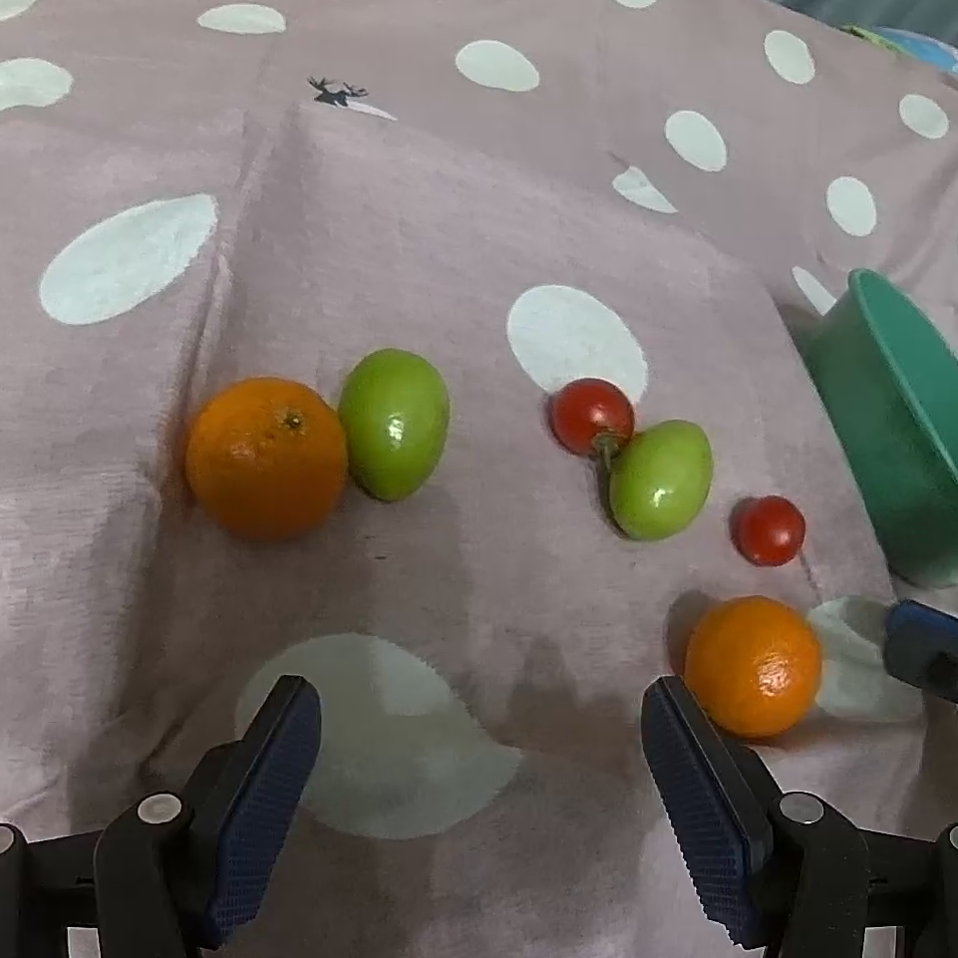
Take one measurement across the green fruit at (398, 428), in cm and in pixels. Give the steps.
True span ≈ 4.5 cm
Edge pixels: (381, 349), (412, 494)
Span in pixels = sqrt((412 - 381)^2 + (494 - 349)^2) = 148 px
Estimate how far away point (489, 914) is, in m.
0.12
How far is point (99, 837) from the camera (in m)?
0.07
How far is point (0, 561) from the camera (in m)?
0.11
